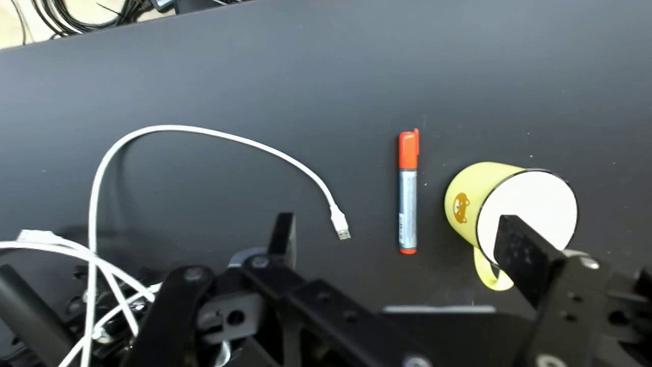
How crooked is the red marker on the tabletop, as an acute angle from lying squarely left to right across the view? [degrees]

About 88°

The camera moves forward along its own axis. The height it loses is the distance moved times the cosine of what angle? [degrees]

About 14°

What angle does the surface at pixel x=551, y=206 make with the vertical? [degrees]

About 86°

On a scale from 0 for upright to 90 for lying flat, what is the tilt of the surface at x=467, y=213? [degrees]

About 4°

